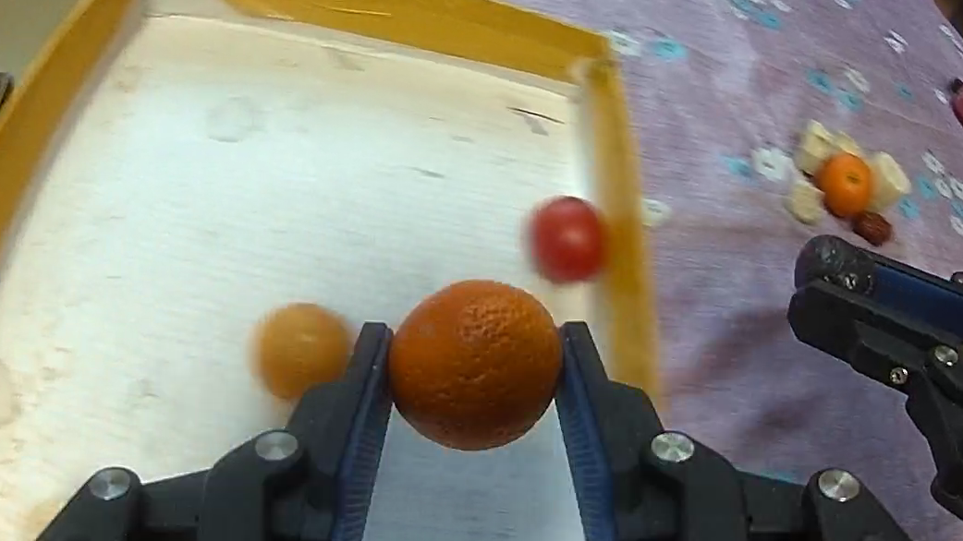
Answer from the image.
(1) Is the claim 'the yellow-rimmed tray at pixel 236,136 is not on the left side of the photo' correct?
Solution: no
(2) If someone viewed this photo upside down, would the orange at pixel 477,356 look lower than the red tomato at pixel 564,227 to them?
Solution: no
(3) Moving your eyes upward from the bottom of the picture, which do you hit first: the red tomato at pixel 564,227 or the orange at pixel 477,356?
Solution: the orange
